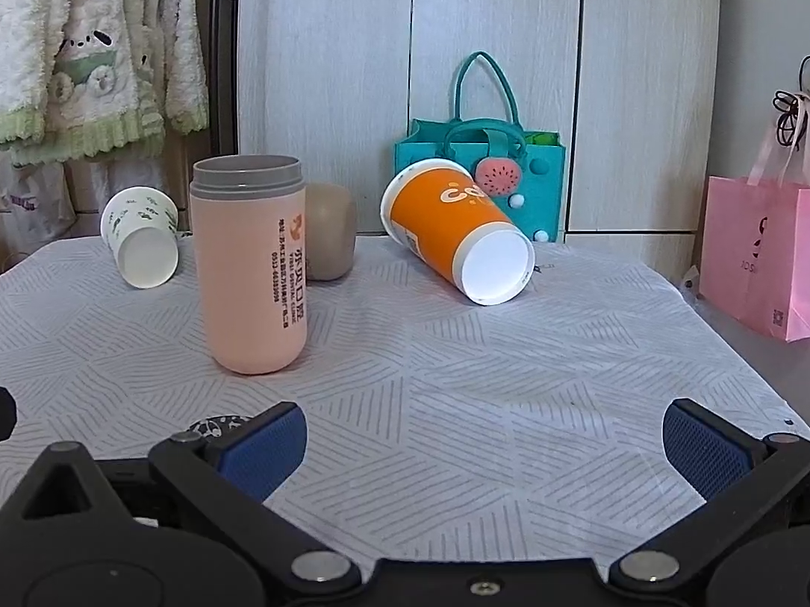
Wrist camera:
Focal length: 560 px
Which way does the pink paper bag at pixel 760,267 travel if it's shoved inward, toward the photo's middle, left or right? Left.
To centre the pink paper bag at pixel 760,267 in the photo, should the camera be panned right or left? Right.
